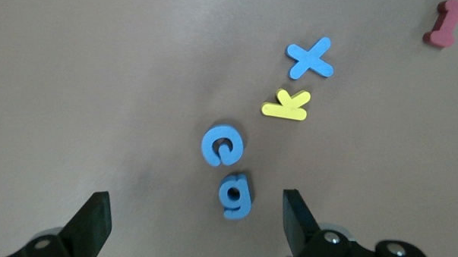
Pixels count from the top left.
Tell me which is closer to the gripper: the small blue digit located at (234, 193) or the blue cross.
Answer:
The small blue digit — that one's closer.
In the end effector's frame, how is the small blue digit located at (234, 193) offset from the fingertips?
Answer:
You'd move 26 mm right, 33 mm down and 68 mm forward.
